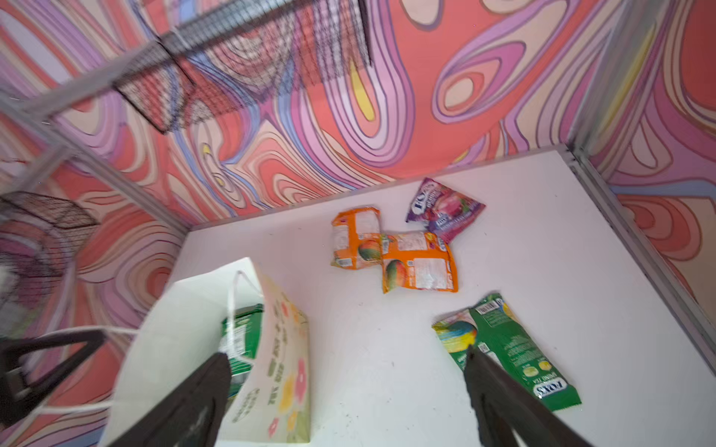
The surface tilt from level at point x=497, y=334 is 12 deg.
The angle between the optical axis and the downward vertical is 39 deg.
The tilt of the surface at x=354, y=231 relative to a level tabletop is 10 deg.
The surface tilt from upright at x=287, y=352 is 10 deg.
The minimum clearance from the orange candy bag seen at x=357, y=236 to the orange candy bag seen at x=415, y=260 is 0.014 m.
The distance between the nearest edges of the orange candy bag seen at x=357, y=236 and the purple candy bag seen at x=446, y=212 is 0.062 m.
